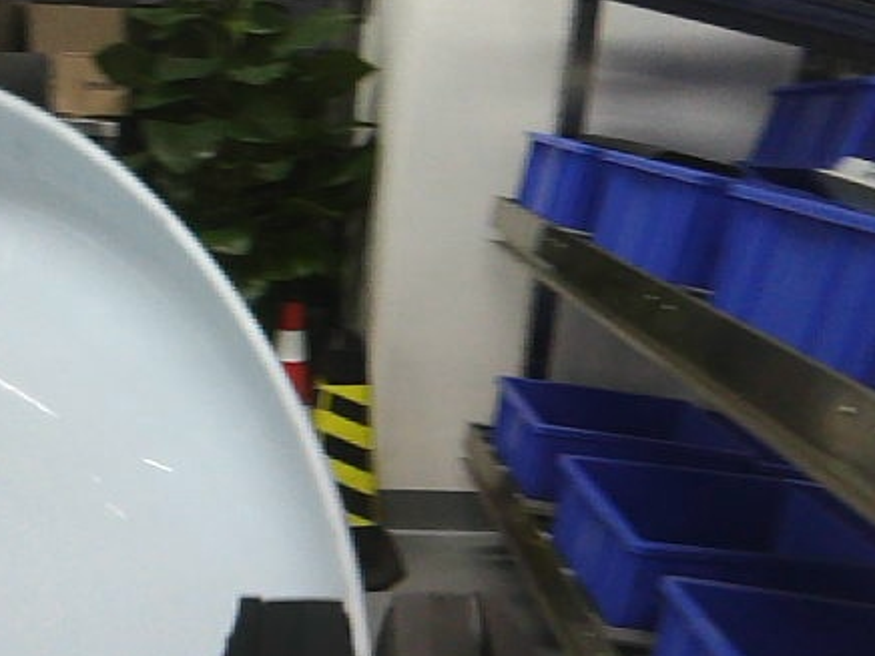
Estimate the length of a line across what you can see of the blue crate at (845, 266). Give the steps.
Physical size ≈ 15.1 cm
Edges: (820, 359), (860, 212)
Size in the image = √((860 - 820)² + (359 - 212)²) = 152 px
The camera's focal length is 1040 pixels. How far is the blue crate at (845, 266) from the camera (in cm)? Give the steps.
Depth = focal length × physical size / size in the image = 1040 × 15.1 / 152 = 103.3 cm
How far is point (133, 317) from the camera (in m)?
0.156
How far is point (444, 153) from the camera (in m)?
2.359
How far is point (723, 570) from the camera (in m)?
1.587
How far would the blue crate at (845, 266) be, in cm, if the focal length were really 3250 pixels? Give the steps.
Depth = focal length × physical size / size in the image = 3250 × 15.1 / 152 = 322.9 cm
